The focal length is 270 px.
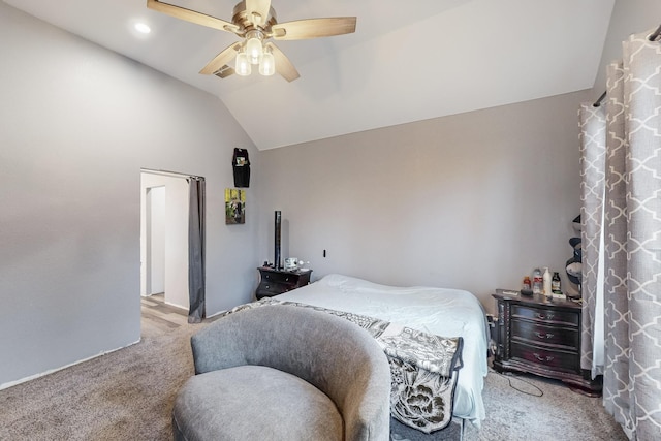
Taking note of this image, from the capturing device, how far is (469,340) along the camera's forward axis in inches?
75.9

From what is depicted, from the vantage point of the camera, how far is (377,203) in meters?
3.77

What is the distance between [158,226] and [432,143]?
4990mm

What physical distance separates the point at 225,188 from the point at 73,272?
2.06 meters

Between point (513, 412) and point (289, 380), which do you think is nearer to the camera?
point (289, 380)

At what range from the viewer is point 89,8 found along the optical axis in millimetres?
2389

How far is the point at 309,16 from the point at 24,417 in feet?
12.5

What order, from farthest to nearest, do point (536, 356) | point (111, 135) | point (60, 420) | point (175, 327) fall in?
point (175, 327), point (111, 135), point (536, 356), point (60, 420)

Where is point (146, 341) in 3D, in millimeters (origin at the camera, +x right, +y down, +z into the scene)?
(-2191, 1436, 3266)

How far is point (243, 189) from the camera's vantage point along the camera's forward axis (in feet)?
15.0

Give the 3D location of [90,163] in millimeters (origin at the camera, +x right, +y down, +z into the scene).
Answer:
(-2485, -588, 2844)

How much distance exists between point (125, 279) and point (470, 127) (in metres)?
4.33

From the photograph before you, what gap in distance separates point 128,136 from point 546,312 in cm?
466

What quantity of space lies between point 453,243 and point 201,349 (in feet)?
9.19

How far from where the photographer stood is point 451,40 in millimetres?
2584

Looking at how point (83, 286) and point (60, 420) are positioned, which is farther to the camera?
point (83, 286)

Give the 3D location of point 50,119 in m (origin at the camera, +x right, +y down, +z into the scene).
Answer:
(-2.64, -0.95, 2.59)

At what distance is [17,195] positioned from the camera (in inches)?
94.7

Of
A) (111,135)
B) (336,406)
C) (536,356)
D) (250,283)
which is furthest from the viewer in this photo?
(250,283)

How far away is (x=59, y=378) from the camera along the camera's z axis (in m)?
2.48

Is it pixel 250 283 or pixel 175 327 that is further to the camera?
pixel 250 283

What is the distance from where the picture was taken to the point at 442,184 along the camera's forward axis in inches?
131

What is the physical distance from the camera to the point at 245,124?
446 centimetres
